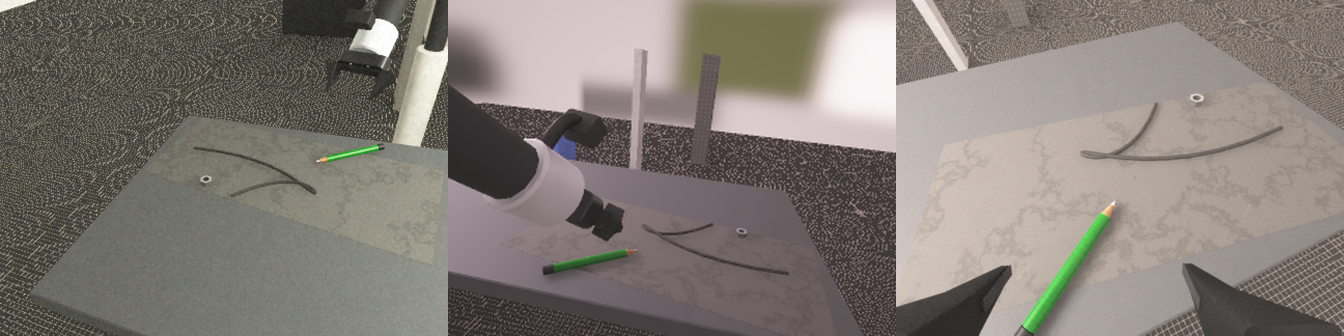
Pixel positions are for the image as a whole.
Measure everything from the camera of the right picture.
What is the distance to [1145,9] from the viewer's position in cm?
231.5

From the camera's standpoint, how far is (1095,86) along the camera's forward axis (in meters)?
0.390

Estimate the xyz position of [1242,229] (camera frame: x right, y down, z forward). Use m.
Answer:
(0.123, 0.061, 0.224)

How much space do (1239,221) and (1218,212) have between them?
2.2 centimetres

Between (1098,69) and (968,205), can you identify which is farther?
(1098,69)

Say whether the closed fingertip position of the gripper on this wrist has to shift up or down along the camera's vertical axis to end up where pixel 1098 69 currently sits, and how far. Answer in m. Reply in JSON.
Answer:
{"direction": "up", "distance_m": 0.234}

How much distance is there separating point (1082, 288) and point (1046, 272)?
1.49 inches

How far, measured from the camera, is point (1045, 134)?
321 millimetres

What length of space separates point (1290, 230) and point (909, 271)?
0.372m

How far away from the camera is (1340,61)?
1.552m

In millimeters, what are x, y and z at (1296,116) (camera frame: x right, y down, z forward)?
(254, -75, 321)

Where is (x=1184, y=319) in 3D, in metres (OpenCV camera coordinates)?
(0.203, 0.477, 0.700)

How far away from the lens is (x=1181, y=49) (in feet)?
1.494

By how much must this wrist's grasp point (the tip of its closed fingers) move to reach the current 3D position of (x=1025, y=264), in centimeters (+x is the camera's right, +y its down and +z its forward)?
(-7.9, 4.5, 10.7)

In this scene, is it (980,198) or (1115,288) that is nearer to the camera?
(1115,288)

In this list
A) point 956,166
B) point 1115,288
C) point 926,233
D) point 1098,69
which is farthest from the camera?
point 1098,69

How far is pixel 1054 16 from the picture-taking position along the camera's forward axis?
231.2 cm

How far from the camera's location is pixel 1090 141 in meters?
0.309

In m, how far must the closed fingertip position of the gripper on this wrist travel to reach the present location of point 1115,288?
0.110

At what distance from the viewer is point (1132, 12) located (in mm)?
2286

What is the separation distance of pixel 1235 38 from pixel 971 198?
7.271 feet

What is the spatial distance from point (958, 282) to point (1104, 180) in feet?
0.556

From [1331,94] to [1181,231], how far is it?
171.3 cm

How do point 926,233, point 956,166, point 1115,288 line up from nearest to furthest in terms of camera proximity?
1. point 1115,288
2. point 926,233
3. point 956,166

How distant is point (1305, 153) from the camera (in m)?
0.279
